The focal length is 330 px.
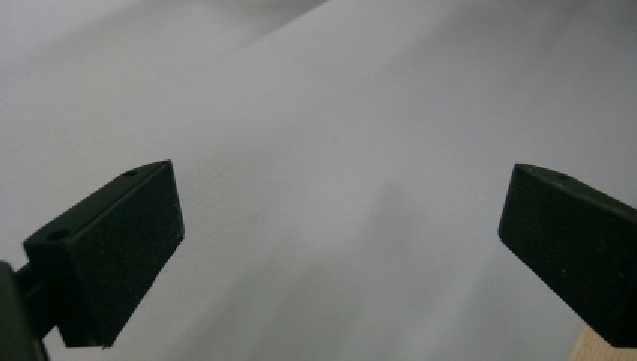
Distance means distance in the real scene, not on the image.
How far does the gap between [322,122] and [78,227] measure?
5.38 inches

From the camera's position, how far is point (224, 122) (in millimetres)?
179

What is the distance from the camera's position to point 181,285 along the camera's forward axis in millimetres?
133

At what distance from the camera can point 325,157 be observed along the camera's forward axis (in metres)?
0.169

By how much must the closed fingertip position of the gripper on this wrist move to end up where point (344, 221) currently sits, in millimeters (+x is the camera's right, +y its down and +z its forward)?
(2, 17, 39)

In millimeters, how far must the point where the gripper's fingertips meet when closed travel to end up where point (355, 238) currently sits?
43

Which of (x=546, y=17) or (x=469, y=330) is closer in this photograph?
(x=469, y=330)

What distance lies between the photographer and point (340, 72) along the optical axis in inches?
8.01

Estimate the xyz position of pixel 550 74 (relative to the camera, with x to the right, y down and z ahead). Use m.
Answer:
(0.150, -0.069, 0.210)

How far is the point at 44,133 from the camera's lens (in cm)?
17.0

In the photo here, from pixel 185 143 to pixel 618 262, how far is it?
0.170 metres

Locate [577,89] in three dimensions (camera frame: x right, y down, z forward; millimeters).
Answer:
(163, -57, 203)

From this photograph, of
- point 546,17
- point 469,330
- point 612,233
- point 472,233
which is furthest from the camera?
point 546,17

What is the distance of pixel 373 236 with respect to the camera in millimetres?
147

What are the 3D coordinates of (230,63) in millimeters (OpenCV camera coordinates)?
(-55, -73, 204)

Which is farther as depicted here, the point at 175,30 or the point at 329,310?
the point at 175,30

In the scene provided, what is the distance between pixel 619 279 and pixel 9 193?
222 mm

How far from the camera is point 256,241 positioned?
144mm

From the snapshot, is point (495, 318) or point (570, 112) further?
point (570, 112)

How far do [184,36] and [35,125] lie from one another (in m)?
0.101

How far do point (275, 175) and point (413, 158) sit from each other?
2.84 inches

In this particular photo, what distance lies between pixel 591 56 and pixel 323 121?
0.193 m

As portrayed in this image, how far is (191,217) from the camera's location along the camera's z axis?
5.87 inches

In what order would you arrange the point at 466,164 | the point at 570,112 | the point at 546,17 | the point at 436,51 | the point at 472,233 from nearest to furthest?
the point at 472,233
the point at 466,164
the point at 570,112
the point at 436,51
the point at 546,17

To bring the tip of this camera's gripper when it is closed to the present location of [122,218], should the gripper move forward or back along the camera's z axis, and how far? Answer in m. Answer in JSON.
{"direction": "back", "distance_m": 0.043}

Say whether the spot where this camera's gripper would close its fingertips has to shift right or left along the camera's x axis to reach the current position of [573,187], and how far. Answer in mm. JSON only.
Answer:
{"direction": "right", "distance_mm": 46}

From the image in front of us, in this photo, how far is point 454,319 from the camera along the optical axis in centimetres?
13.0
